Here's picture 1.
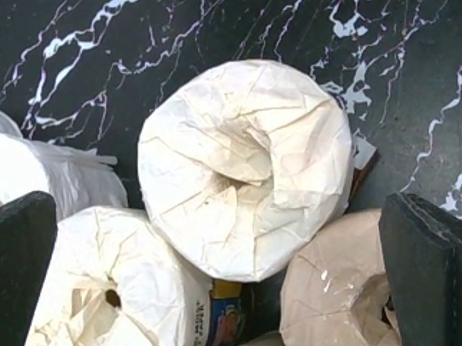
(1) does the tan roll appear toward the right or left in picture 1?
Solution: right
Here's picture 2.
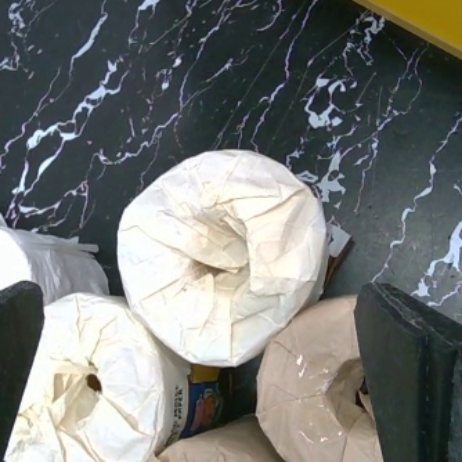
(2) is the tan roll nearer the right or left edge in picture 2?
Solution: right
